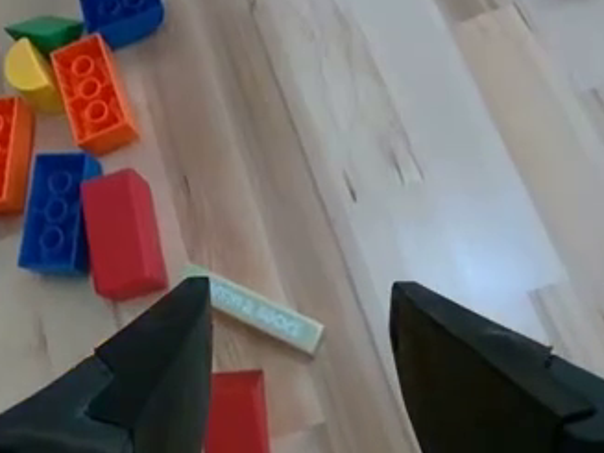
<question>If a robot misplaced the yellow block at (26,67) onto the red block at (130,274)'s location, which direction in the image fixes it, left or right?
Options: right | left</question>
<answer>left</answer>
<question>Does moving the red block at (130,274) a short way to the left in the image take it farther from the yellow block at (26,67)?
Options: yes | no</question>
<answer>no</answer>
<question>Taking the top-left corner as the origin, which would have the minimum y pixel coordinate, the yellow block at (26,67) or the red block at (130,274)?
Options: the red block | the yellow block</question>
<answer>the yellow block</answer>
